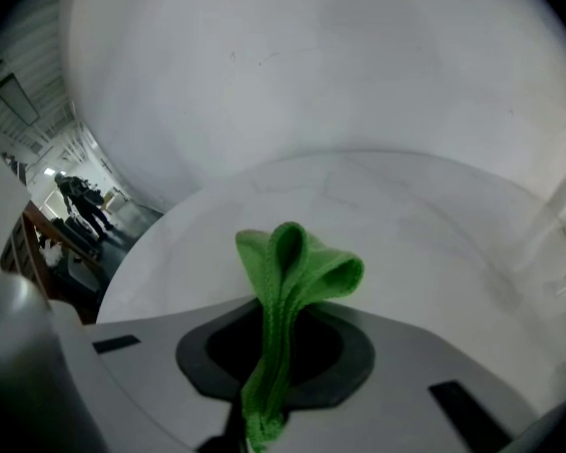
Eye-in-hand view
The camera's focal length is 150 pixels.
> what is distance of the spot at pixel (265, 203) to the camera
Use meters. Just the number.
0.201
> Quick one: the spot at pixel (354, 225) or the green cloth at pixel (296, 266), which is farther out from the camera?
spot at pixel (354, 225)
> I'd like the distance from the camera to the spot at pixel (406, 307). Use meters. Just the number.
0.092
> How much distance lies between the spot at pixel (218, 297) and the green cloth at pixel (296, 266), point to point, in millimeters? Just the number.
94
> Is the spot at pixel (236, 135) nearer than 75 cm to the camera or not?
Yep.
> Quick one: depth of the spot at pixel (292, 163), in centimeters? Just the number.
25.3
